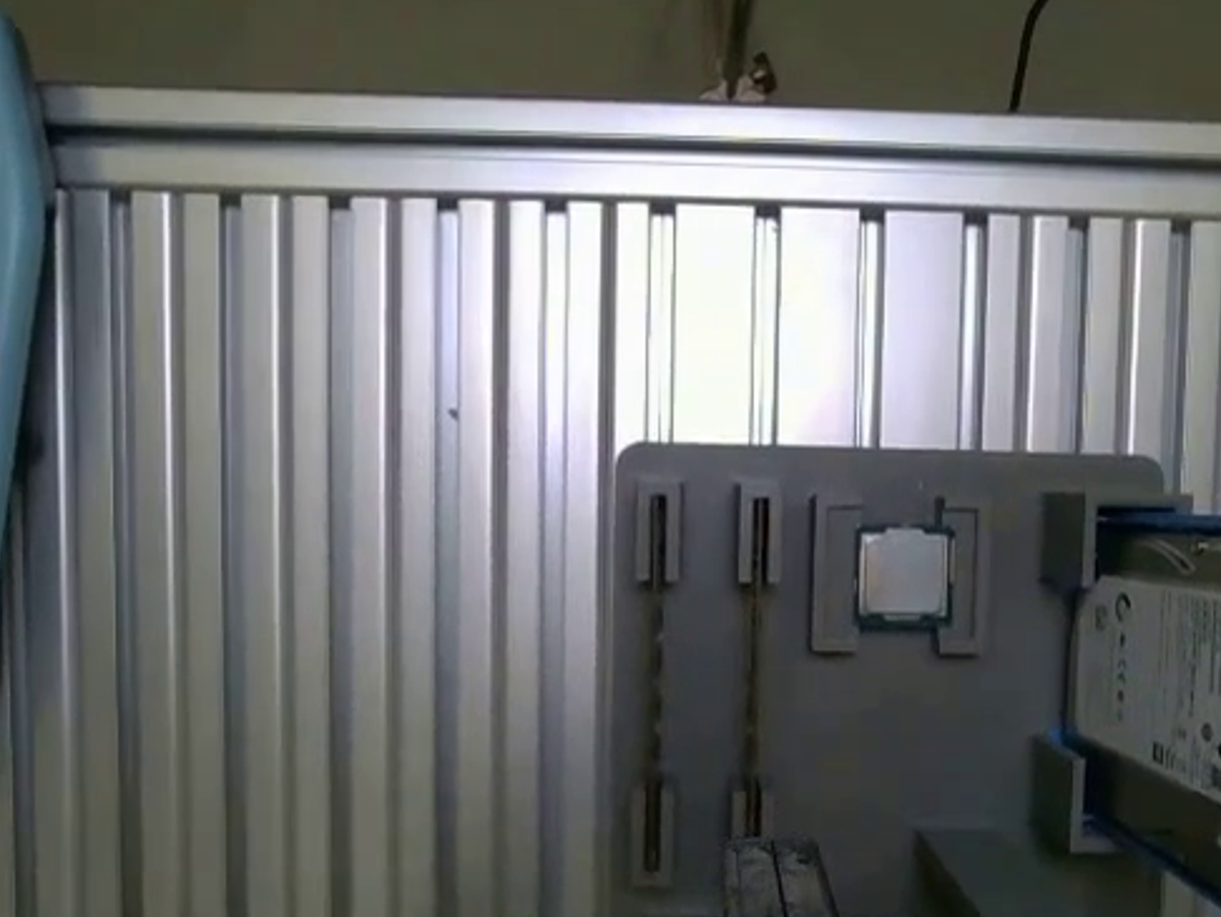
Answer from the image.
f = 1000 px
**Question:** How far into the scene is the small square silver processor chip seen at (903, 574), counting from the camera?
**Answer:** 35.9 cm.

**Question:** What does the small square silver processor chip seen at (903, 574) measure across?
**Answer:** 3.4 cm.

